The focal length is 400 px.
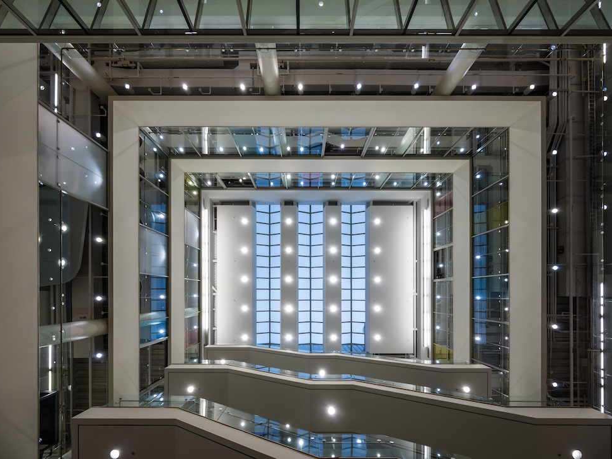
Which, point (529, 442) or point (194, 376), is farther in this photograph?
point (194, 376)

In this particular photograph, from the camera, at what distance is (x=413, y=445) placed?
6930mm

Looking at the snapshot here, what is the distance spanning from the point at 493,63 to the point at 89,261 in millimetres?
11828

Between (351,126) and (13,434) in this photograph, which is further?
(351,126)

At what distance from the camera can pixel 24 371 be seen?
7.93 meters

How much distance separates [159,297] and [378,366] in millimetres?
7894

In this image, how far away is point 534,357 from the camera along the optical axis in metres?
11.3

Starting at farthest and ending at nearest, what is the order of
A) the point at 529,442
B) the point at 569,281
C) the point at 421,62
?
the point at 569,281
the point at 421,62
the point at 529,442

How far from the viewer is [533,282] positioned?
11.4 meters

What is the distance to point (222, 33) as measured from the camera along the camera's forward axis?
5.07 m

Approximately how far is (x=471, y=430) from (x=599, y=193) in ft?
28.7

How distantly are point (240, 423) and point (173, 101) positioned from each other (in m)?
8.21

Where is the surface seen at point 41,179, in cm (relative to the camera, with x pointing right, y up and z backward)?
(-553, 105, -847)

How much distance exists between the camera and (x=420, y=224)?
22.0 meters

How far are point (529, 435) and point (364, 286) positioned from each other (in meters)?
16.7

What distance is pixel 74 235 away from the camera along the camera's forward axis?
32.9 ft

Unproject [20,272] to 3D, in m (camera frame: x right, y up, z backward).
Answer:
(-5.58, -0.83, -7.92)

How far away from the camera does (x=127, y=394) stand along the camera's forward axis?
11.7 metres

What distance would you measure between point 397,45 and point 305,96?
2722 millimetres

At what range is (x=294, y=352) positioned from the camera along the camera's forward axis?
15.1 meters

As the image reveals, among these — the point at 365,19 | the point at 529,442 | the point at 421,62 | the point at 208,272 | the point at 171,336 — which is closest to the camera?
the point at 365,19

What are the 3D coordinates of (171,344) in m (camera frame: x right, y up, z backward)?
(-4.95, -4.22, -14.86)
